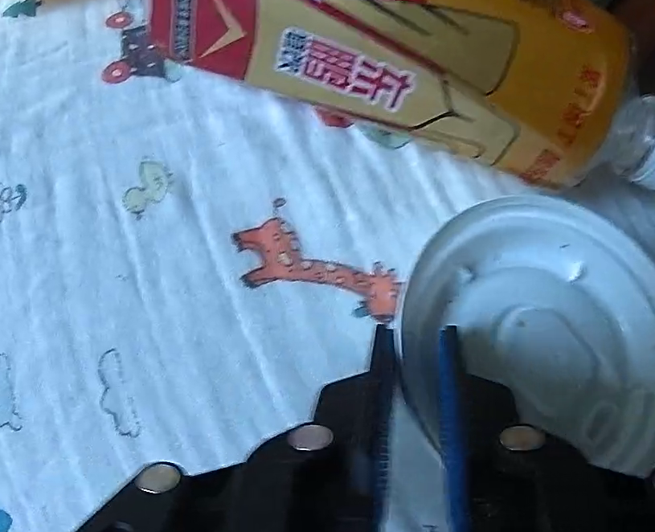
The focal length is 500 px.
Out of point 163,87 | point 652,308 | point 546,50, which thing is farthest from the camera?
point 163,87

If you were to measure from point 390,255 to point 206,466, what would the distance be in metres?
0.078

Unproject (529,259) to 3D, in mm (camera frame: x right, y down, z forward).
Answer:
(61, -1, 143)

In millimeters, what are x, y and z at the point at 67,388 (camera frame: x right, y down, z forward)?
(-68, 32, 112)

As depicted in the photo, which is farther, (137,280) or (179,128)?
(179,128)

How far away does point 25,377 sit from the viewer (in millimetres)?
111

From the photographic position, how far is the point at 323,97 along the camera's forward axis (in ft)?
0.454

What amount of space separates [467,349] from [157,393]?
0.084 metres

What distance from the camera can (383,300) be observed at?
137mm

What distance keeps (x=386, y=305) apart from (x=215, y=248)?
5.0 cm

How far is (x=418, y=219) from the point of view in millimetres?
150

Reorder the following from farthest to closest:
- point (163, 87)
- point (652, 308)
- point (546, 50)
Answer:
point (163, 87) > point (652, 308) > point (546, 50)

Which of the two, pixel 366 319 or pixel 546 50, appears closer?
pixel 546 50

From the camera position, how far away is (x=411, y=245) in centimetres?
14.6

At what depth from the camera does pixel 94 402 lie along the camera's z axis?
4.43 inches

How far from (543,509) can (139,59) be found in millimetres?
174

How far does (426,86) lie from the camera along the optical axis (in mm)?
122

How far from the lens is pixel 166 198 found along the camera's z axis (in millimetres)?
138

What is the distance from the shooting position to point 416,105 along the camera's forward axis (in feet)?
0.422

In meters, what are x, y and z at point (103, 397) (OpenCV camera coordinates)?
(-0.058, 0.034, 0.114)

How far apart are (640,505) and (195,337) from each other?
0.106 m
